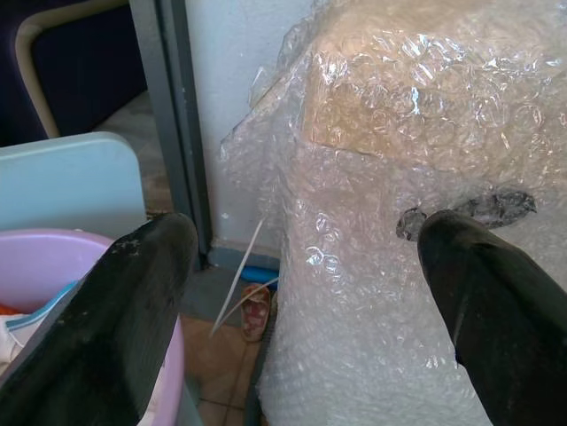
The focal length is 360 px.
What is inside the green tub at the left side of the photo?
The tub is pink or light purple, not green, and it appears to hold cloth items.
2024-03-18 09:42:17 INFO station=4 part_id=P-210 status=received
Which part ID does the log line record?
P-210
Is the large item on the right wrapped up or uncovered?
Wrapped in bubble wrap
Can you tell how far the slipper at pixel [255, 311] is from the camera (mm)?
907 millimeters
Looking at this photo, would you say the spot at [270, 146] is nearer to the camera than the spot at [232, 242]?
yes
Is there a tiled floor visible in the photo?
Yes, there is.
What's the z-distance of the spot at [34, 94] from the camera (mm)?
1073 millimeters
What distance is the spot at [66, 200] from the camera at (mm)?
400 millimeters
